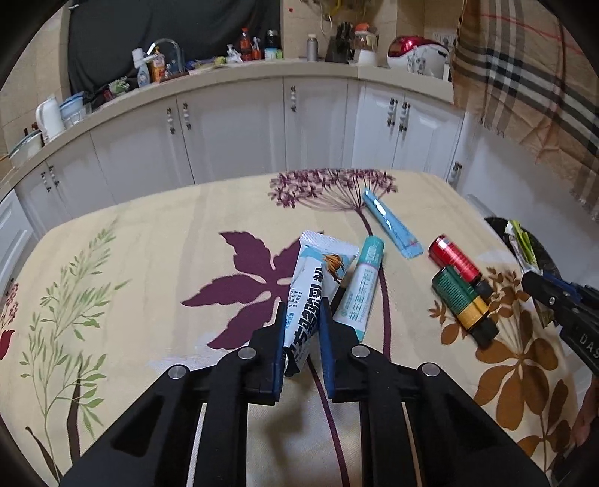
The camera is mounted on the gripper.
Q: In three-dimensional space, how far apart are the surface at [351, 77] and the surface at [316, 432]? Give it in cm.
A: about 113.1 cm
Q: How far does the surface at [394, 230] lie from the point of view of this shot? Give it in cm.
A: about 20.4 cm
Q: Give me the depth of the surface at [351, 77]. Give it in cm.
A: about 78.7 cm
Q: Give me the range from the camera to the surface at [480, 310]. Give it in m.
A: about 0.126 m
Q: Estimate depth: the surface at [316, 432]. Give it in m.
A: about 0.099 m
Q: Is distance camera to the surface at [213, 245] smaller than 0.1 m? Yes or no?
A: no
